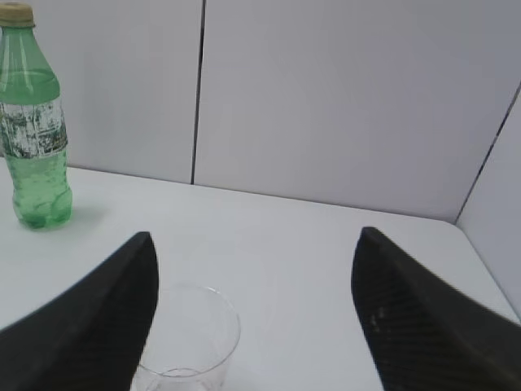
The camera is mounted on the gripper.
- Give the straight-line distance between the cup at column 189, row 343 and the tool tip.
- Estimated at 25.7 cm.
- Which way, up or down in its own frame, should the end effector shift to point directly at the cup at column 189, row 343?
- You'd move down.
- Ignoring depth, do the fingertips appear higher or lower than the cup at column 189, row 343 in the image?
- In the image, the fingertips appear higher than the cup at column 189, row 343.
